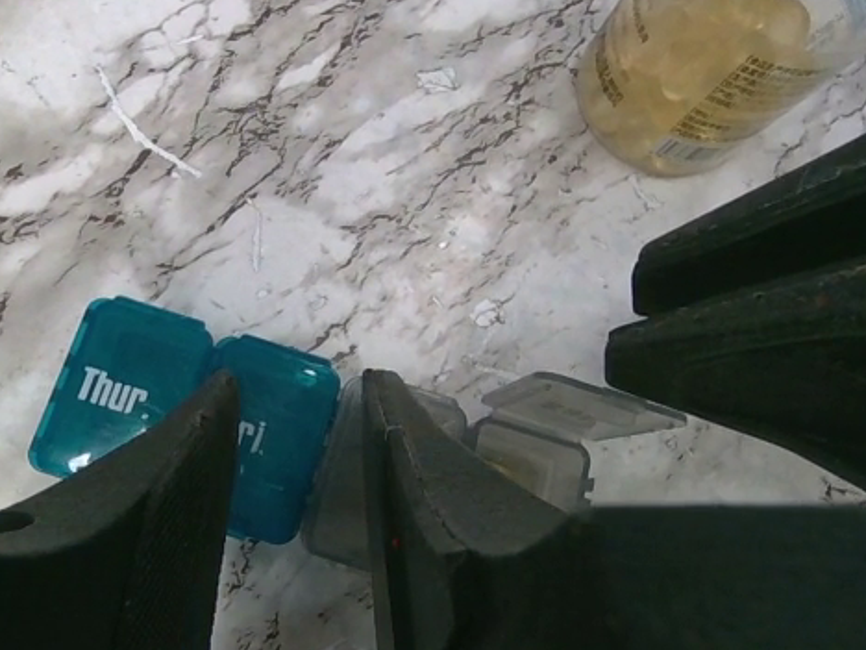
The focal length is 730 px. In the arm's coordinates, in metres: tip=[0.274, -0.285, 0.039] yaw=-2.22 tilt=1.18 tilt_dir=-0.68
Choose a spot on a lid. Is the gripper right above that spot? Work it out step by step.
Lid: pixel (289, 387)
Where the gripper would land: (300, 390)
Error right in the picture ≈ -0.003 m
Error up in the picture ≈ 0.000 m
Picture right, in the arm's axes = (cos(yaw), sin(yaw)) = (cos(-2.22), sin(-2.22)) = (-0.605, -0.797)
Picture up, in the arm's axes = (-sin(yaw), cos(yaw)) = (0.797, -0.605)
Move = error right · picture right + error up · picture up = -0.003 · (-0.605, -0.797) + 0.000 · (0.797, -0.605) = (0.002, 0.002) m
Target = tip + move = (0.274, -0.285) + (0.002, 0.002) = (0.276, -0.283) m
Distance to move = √(0.002² + 0.002²) = 0.003 m
Lined up (within 0.02 m)? 0.003 < 0.02, so yes
